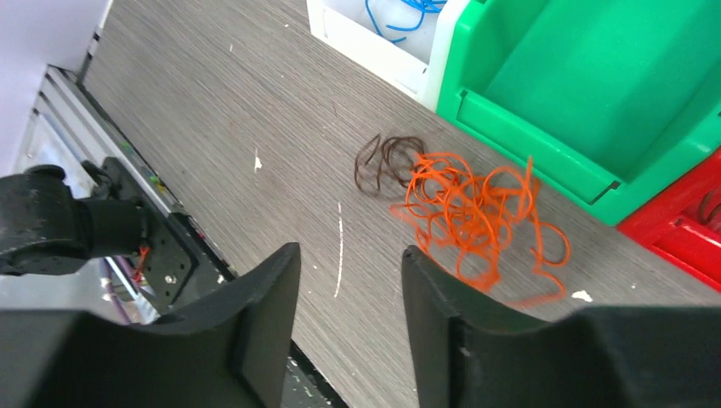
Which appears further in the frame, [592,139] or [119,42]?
[119,42]

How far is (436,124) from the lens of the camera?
0.268m

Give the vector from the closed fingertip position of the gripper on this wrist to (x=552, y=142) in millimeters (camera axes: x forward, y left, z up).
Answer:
(44, -107, 53)

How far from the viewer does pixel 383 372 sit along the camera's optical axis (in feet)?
0.953

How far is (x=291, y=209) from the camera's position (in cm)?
33.1

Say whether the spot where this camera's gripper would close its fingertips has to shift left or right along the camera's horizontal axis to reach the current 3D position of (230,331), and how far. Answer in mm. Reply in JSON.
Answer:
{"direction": "left", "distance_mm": 20}

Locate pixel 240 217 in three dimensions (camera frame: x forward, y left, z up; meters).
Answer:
(0.360, 0.113, -0.008)

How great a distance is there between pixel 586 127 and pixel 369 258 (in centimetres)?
17.3

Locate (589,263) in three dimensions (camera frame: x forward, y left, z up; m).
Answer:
(0.225, -0.144, -0.034)

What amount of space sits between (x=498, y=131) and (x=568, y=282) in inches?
4.20

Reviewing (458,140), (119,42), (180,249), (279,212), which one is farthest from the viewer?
(119,42)

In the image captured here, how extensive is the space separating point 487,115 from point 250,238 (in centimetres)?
24.2

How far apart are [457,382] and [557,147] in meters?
0.164

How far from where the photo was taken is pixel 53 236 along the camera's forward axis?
1.013 ft

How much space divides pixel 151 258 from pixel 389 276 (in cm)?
28.2

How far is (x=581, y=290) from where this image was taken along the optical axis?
22.7 centimetres

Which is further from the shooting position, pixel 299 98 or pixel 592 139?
pixel 299 98

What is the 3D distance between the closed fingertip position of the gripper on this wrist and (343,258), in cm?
15.9

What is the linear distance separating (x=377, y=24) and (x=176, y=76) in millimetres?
245

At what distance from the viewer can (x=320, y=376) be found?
12.61 inches

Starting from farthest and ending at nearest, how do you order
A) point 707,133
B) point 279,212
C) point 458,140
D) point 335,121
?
point 279,212, point 335,121, point 458,140, point 707,133

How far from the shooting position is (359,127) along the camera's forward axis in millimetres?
298

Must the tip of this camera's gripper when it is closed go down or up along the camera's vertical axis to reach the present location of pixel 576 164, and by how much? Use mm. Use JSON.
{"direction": "up", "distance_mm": 41}

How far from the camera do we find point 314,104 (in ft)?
1.042

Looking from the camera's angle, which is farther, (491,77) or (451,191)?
(451,191)

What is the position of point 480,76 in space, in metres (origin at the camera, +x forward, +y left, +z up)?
(0.225, -0.077, 0.081)

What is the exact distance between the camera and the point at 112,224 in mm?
372
